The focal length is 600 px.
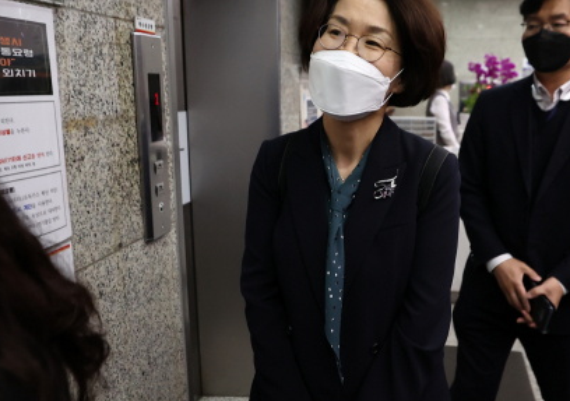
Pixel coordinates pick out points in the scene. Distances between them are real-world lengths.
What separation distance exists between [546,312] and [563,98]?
2.21ft

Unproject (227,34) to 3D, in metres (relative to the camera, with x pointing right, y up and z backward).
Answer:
(-0.25, 0.74, -2.74)

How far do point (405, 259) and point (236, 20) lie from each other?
5.86ft

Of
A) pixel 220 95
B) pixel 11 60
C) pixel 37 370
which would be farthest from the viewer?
pixel 220 95

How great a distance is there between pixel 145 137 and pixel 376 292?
713mm

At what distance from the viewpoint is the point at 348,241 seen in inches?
48.8

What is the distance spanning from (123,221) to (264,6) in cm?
153

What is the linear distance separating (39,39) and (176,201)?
669 millimetres

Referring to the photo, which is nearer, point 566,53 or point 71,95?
point 71,95

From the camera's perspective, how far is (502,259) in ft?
6.14

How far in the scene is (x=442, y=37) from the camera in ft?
4.44

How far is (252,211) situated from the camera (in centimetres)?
136

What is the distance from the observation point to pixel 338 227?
127 centimetres

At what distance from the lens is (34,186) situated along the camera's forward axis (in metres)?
1.15

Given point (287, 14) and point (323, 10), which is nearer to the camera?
point (323, 10)

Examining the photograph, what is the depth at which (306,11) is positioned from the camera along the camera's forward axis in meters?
1.46

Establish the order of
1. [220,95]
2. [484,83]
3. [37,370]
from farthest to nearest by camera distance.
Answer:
[484,83], [220,95], [37,370]

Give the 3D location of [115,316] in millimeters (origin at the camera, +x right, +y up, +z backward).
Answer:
(-398, -274, -1438)

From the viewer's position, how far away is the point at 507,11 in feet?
28.7

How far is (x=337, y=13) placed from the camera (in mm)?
1338

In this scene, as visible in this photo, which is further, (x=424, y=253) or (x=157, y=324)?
(x=157, y=324)

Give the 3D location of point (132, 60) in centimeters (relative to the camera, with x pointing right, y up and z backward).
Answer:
(-37, 34, -150)

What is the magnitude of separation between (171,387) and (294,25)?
6.22 ft
